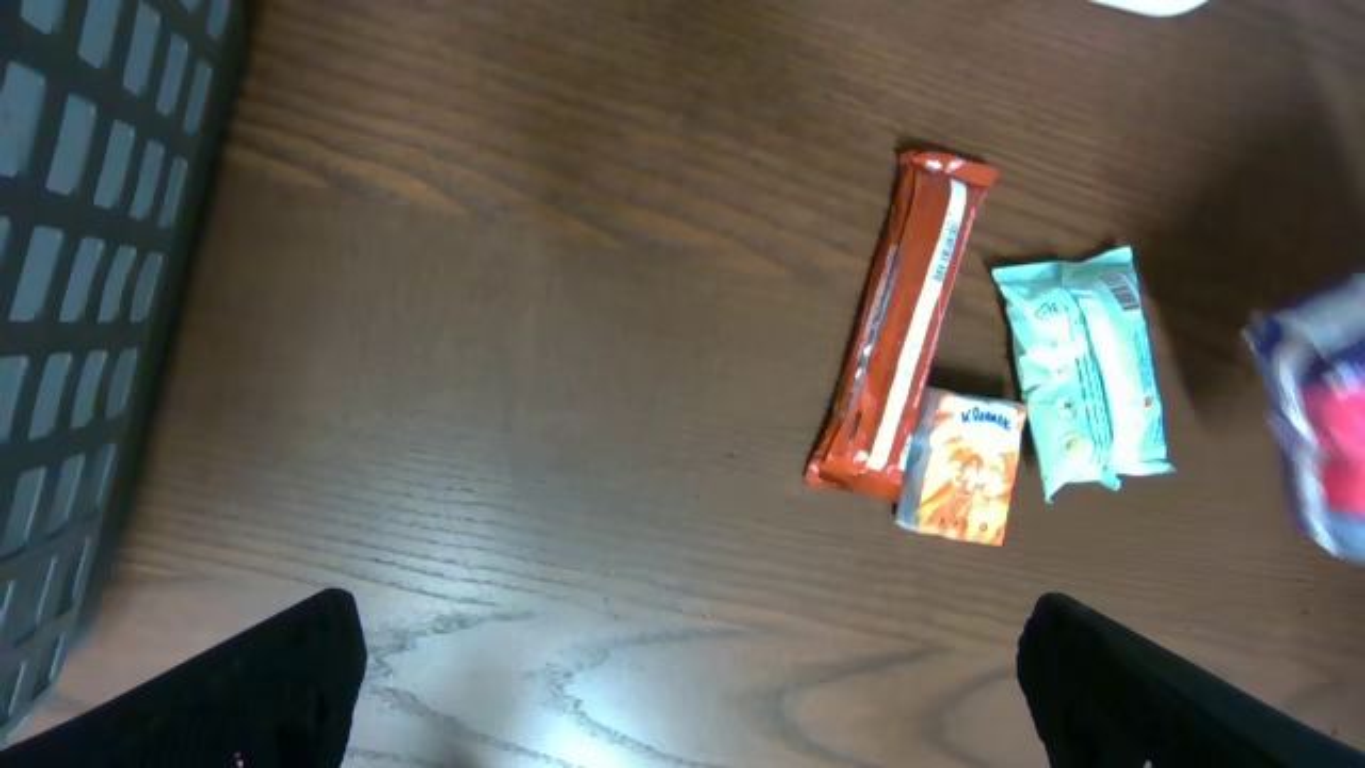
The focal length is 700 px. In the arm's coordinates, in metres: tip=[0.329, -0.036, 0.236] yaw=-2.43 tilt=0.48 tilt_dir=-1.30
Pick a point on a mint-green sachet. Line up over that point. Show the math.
Mint-green sachet: pixel (1073, 299)
Where the gripper would land: (574, 444)
Gap right in the picture ≈ 0.243 m
Gap up in the picture ≈ 0.073 m
Picture right, in the arm's axes = (cos(yaw), sin(yaw)) = (cos(-2.43), sin(-2.43)) = (-0.757, -0.653)
Picture up, in the arm's axes = (-sin(yaw), cos(yaw)) = (0.653, -0.757)
Move = gap right × picture right + gap up × picture up = 0.243 × (-0.757, -0.653) + 0.073 × (0.653, -0.757) = (-0.136, -0.214) m
Goal = tip + move = (0.329, -0.036) + (-0.136, -0.214) = (0.193, -0.250) m
Length of the move = √((-0.136)² + (-0.214)²) = 0.254 m
Lined up before the move (within 0.02 m)? 0.254 ≥ 0.02, so no
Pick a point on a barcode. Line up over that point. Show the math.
Barcode: pixel (1116, 280)
Where the gripper would land: (574, 444)
Gap right in the picture ≈ 0.260 m
Gap up in the picture ≈ 0.082 m
Picture right, in the arm's axes = (cos(yaw), sin(yaw)) = (cos(-2.43), sin(-2.43)) = (-0.757, -0.653)
Picture up, in the arm's axes = (-sin(yaw), cos(yaw)) = (0.653, -0.757)
Move = gap right × picture right + gap up × picture up = 0.260 × (-0.757, -0.653) + 0.082 × (0.653, -0.757) = (-0.143, -0.232) m
Goal = tip + move = (0.329, -0.036) + (-0.143, -0.232) = (0.186, -0.268) m
Length of the move = √((-0.143)² + (-0.232)²) = 0.273 m
Lined up before the move (within 0.02 m)? 0.273 ≥ 0.02, so no
